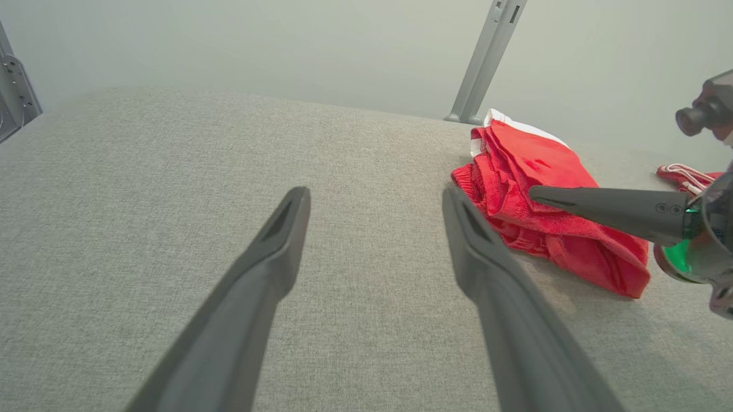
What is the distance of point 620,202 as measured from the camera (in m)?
0.19

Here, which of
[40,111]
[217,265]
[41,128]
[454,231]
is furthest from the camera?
[40,111]

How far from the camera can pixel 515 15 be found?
2.174 feet

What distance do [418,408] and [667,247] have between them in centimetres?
17.3

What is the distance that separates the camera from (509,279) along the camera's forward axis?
0.246 ft

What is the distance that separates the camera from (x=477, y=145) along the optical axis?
0.38 m

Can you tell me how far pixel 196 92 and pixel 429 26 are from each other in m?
0.48

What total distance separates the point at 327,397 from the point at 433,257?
0.13m

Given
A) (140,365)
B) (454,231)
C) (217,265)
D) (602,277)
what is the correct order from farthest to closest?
(602,277), (217,265), (140,365), (454,231)

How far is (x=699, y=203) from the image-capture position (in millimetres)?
162

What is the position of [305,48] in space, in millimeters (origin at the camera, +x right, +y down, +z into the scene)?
(-128, -336, 677)

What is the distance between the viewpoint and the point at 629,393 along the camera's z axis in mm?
244

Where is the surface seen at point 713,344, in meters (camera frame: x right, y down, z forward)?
(0.303, 0.123, 0.285)

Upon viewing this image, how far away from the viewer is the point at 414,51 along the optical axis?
2.294 ft

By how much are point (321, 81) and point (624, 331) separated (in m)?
0.68

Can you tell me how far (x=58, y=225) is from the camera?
9.90 inches

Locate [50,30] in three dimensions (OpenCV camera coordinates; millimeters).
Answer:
(-639, -352, 613)

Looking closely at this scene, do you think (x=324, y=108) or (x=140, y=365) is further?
(x=324, y=108)

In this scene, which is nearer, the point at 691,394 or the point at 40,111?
the point at 691,394

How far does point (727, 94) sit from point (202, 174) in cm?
38.7

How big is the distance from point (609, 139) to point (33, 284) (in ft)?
3.81

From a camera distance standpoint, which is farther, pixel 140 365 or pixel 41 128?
pixel 41 128

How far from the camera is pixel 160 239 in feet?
0.84
